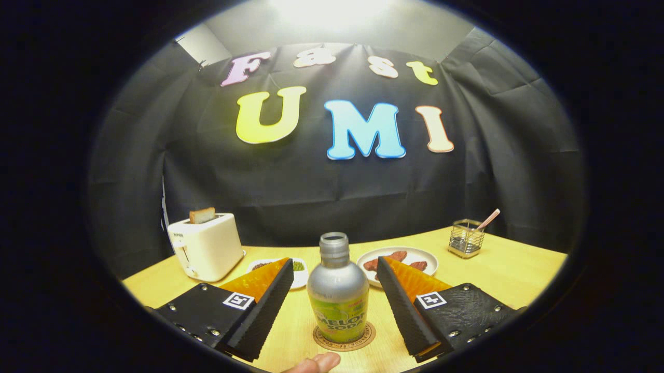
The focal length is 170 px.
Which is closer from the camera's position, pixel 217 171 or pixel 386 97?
pixel 217 171

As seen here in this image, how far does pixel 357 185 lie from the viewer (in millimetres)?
597

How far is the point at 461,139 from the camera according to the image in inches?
26.69

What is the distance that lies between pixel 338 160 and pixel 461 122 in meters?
0.77

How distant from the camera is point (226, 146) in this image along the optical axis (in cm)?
53.7

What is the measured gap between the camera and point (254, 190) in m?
0.56

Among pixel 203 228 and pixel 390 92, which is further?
pixel 390 92

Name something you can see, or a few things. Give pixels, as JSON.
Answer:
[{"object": "coaster", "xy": [346, 347]}]

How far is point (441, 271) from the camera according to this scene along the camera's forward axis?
282mm

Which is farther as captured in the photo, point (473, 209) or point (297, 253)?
point (473, 209)

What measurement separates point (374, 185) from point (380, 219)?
0.14 metres

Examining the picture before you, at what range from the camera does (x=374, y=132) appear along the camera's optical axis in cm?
60.9

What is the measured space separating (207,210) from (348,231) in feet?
1.52

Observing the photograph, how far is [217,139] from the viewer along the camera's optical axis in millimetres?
531

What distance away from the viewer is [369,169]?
0.60 meters

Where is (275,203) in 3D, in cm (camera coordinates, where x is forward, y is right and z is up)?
(56.4, -21.3, -4.1)

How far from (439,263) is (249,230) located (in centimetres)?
61.0

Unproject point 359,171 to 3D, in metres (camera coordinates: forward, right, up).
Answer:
(0.599, 0.083, 0.087)
